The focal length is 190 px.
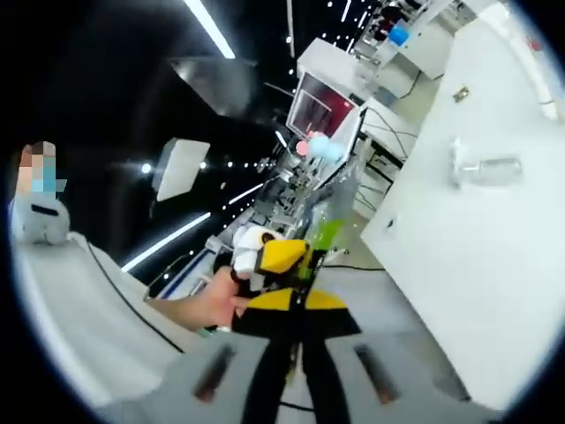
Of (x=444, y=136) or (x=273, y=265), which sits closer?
(x=273, y=265)

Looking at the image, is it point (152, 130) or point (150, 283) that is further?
point (150, 283)

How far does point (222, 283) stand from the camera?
0.219 metres

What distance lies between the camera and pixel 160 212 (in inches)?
106.39

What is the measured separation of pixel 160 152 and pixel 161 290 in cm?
395.8

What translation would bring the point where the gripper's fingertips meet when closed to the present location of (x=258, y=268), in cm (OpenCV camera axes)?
(-4.5, 0.0, 3.1)

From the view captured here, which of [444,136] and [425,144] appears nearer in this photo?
[444,136]

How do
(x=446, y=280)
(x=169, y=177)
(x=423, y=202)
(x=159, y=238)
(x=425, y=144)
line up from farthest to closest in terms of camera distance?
1. (x=159, y=238)
2. (x=169, y=177)
3. (x=425, y=144)
4. (x=423, y=202)
5. (x=446, y=280)

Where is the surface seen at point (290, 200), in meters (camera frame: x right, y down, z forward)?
(-0.189, -0.206, 6.632)

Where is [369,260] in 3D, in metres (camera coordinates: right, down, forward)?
(0.700, 0.505, 1.605)

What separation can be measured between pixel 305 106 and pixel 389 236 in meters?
0.581

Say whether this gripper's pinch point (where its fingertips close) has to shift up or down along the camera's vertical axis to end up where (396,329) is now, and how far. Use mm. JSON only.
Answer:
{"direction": "down", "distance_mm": 138}

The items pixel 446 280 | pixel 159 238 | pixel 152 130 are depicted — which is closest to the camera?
pixel 446 280

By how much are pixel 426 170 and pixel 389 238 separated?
0.187 meters

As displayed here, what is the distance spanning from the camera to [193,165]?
2618mm

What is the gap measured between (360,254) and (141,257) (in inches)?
133.44

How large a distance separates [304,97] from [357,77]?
12.974 ft

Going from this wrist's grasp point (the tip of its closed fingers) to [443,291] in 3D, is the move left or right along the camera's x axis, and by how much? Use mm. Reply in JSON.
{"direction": "right", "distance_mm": 197}

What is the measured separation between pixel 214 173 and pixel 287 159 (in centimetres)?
291.1

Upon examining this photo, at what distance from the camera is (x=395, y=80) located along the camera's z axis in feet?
8.455

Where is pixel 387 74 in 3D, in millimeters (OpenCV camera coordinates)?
(1760, -2534, 2558)

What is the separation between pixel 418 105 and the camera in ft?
6.872

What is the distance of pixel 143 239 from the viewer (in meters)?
2.482

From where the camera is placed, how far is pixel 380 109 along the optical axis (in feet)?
5.612

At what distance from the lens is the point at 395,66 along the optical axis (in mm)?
2412

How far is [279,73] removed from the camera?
345.4 centimetres

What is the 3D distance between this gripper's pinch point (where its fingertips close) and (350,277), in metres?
0.238
